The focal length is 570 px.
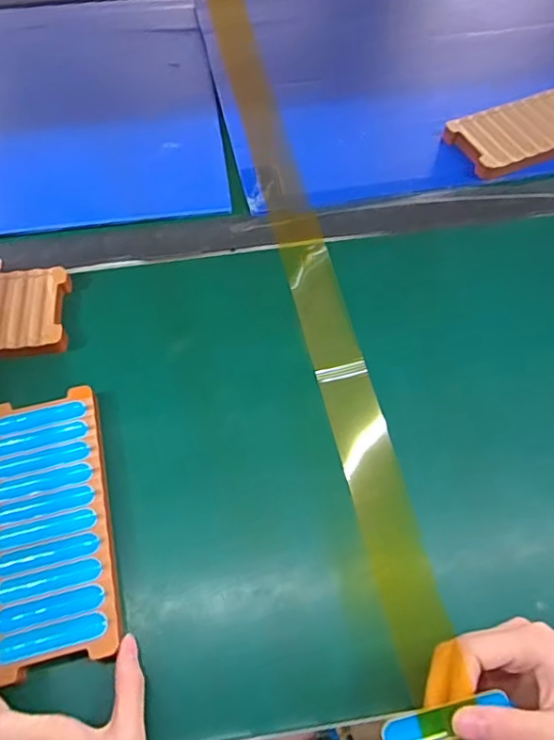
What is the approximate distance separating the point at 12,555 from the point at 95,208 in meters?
0.318

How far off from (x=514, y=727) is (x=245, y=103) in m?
0.475

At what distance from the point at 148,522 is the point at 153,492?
20mm

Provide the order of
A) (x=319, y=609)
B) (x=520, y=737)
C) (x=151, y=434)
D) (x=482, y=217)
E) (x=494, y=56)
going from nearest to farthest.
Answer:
(x=520, y=737) < (x=319, y=609) < (x=151, y=434) < (x=482, y=217) < (x=494, y=56)

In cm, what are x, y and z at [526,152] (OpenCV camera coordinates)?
(23.4, -20.6, 53.4)

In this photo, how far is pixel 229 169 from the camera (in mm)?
535

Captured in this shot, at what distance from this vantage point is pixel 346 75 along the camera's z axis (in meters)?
0.902

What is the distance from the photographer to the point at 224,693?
1.090 ft

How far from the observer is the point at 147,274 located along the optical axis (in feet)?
1.563

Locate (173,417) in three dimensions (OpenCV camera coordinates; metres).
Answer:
(-0.076, 0.034, 0.413)

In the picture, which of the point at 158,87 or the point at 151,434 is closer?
the point at 151,434

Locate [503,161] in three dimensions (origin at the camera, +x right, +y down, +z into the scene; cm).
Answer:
(21.1, -19.4, 52.7)

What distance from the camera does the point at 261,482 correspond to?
1.257ft

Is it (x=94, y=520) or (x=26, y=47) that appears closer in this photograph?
(x=94, y=520)

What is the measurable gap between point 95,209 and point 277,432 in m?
0.289

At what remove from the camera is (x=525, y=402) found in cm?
49.6

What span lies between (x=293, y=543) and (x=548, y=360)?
11.03 inches

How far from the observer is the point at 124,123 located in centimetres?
58.4

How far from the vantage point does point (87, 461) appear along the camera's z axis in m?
0.376

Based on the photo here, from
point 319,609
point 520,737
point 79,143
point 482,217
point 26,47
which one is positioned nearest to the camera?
point 520,737

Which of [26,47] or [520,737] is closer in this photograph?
[520,737]

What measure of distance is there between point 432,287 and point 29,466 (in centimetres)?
35.8

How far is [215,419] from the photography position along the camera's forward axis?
1.343 feet
